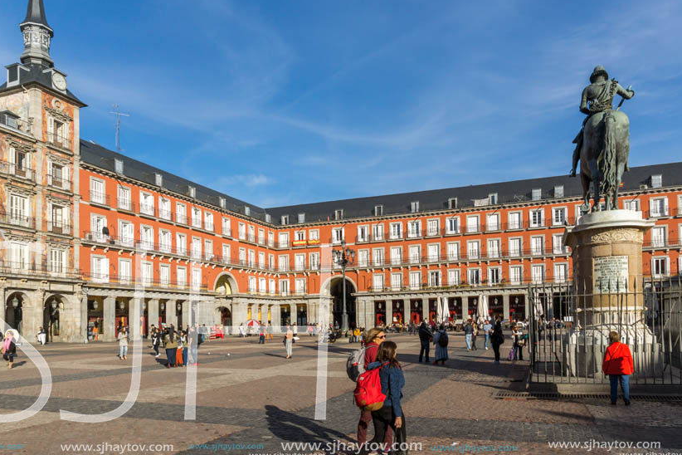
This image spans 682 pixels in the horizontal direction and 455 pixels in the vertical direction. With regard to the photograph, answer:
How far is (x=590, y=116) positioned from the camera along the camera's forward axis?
524 inches

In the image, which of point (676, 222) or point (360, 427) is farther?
point (676, 222)

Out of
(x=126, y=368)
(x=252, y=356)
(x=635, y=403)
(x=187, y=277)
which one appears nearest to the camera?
(x=635, y=403)

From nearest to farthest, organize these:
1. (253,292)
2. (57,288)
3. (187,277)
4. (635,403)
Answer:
(635,403) → (57,288) → (187,277) → (253,292)

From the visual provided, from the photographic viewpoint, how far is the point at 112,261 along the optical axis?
150 ft

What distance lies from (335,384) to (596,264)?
6660mm

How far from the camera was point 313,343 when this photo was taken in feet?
118

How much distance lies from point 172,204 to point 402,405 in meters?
46.9

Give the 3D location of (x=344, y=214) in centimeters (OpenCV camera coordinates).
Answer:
(46, -158, 7108)

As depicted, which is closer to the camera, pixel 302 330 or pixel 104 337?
pixel 104 337

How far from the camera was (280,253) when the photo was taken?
72.3m

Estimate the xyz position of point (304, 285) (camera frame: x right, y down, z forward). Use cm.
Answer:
(-444, 711, 7036)

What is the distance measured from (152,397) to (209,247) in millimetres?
47730

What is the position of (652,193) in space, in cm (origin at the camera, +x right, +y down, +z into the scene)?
(3042, -335, 5626)

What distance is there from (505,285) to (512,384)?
1966 inches

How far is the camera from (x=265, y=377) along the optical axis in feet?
52.1

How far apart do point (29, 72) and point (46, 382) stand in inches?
1318

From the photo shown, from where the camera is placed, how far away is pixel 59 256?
40648 mm

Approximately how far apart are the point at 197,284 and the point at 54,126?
20.6 m

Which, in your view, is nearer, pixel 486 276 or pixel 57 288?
pixel 57 288

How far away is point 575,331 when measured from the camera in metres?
12.4

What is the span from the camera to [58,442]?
26.3 feet

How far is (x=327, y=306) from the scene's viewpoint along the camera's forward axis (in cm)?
6837
